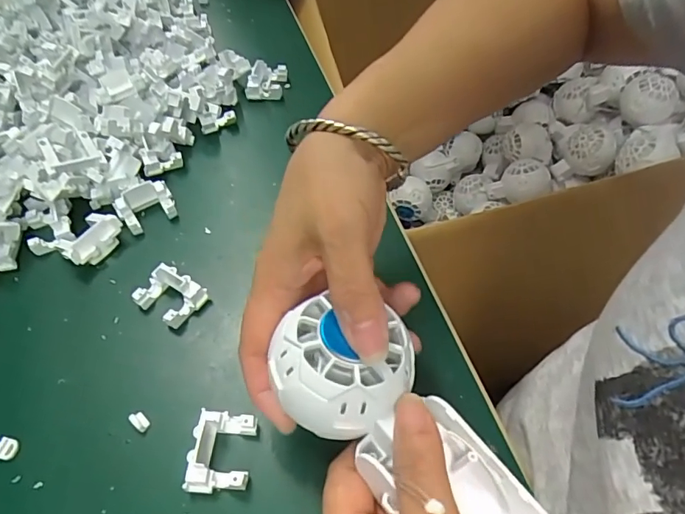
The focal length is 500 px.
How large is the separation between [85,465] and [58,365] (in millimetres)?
65

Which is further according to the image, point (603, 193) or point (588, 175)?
point (588, 175)

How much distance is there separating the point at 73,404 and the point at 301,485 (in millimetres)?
136

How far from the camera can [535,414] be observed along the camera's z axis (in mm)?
266

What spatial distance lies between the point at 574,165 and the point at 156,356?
584mm

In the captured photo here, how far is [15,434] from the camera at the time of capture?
0.266 metres

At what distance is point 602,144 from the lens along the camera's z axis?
62.8 centimetres

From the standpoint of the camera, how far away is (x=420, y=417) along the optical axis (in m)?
0.194

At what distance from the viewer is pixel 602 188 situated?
367 mm

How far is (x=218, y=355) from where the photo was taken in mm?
291

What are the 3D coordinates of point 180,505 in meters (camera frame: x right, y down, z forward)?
(-0.079, 0.121, 0.242)

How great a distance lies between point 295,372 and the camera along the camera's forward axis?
198mm

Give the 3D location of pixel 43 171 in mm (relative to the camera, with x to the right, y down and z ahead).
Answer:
(-199, -57, 331)

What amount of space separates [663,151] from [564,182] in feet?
0.437

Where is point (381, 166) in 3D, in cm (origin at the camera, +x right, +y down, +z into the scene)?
(1.9, -4.5, 24.5)

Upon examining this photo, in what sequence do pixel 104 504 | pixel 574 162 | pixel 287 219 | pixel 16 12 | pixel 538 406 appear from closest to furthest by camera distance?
pixel 287 219 → pixel 104 504 → pixel 538 406 → pixel 16 12 → pixel 574 162

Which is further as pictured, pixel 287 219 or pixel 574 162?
pixel 574 162

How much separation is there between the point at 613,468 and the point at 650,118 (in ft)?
1.972

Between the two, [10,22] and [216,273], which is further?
[10,22]

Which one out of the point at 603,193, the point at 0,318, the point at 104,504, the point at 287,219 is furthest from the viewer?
the point at 603,193

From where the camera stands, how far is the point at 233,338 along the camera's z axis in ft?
0.973

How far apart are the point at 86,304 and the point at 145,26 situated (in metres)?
0.256

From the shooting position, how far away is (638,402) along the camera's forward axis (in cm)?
16.8
